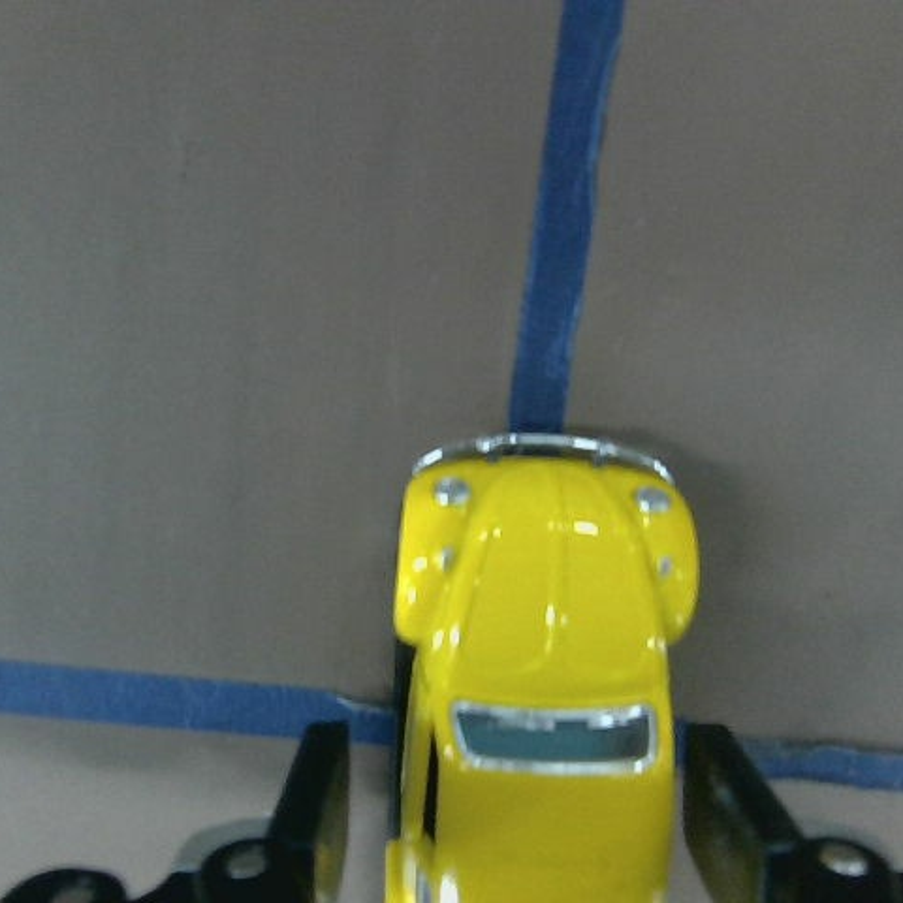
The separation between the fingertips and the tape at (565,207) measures 10.0 cm.
